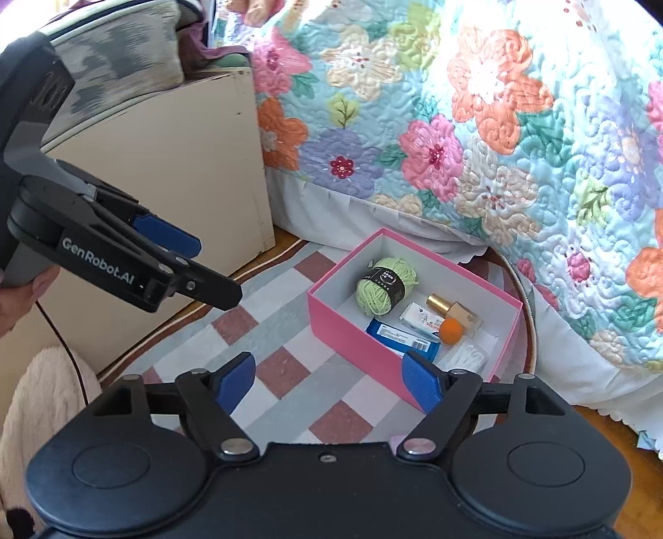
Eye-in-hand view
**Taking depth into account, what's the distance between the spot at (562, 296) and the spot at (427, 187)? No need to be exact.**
297 mm

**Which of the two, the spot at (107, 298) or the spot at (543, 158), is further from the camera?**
the spot at (107, 298)

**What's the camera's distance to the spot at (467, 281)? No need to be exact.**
473 mm

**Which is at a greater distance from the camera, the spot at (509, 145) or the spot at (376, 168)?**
the spot at (376, 168)

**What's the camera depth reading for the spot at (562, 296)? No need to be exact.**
342 mm

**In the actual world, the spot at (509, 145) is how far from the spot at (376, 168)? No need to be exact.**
275 mm

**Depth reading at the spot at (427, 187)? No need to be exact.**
512 mm

